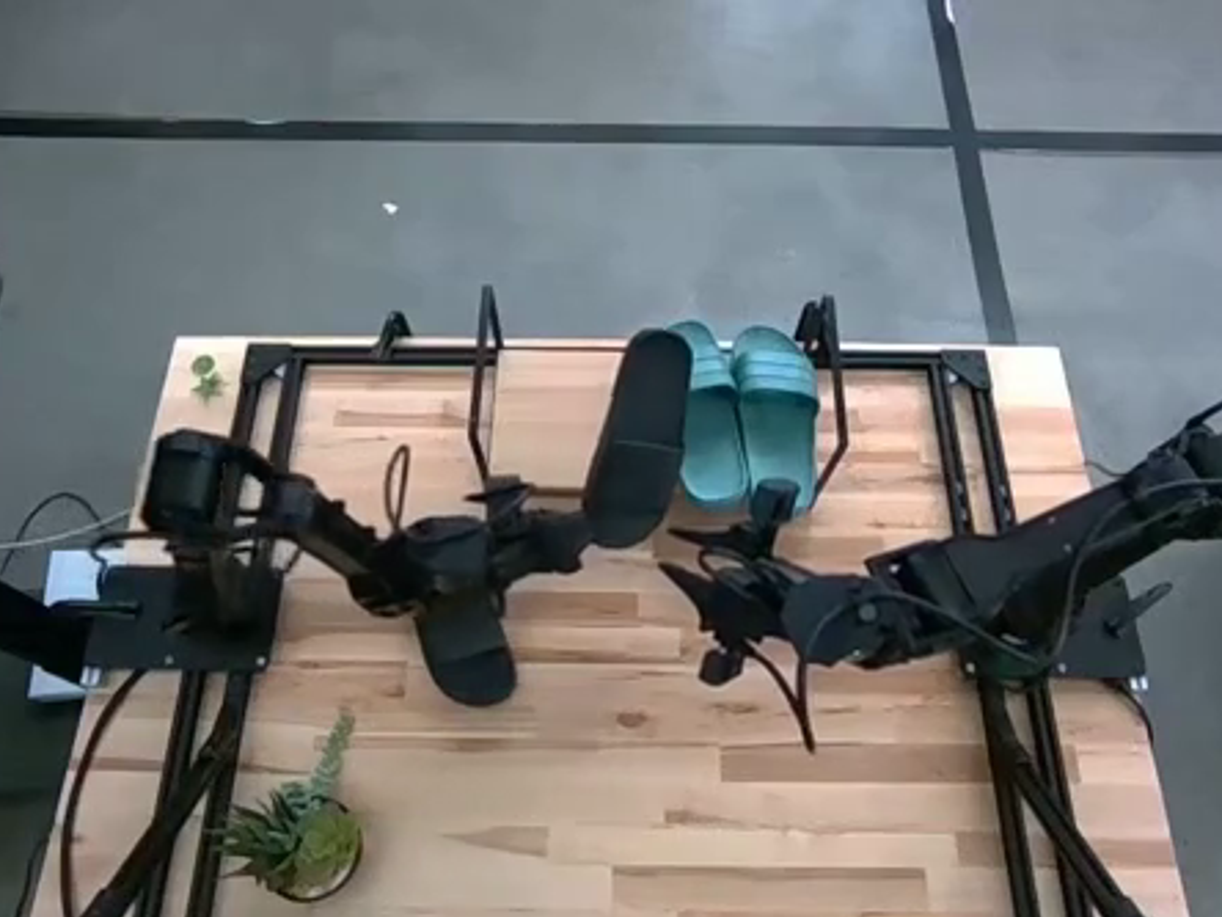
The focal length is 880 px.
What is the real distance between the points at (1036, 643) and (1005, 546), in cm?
31.7
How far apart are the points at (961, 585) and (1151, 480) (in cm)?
15.9
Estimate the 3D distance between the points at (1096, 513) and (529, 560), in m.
0.522
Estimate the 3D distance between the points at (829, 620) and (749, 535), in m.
0.128
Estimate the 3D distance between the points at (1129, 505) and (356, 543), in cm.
64.4
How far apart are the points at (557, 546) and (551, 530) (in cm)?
1.7
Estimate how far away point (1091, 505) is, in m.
0.652
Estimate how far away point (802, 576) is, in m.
0.708
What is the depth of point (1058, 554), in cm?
64.8
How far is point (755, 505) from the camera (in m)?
0.705
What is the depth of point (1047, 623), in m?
0.880
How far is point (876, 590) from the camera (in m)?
0.603
